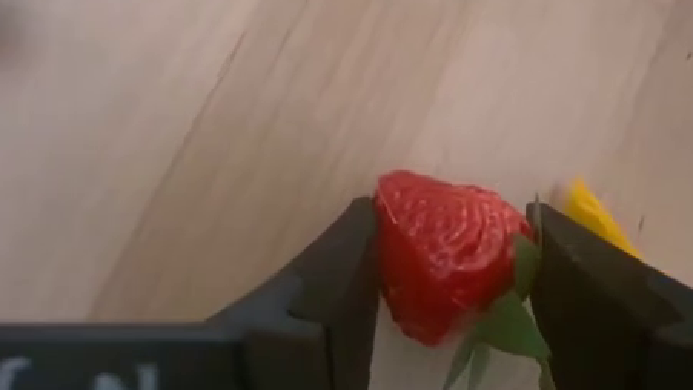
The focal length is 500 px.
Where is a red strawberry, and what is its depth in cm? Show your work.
Location: (449, 224)
Endpoints: (424, 342), (459, 186)
Span in pixels = √((459 - 424)² + (342 - 186)²) = 160 px
Real span ≈ 3.0 cm
Distance = focal length · real span / span in pixels = 500 · 3.0 / 160 = 9.4 cm
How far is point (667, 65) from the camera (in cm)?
12.8
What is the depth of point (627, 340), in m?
0.06
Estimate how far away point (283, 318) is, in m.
0.06
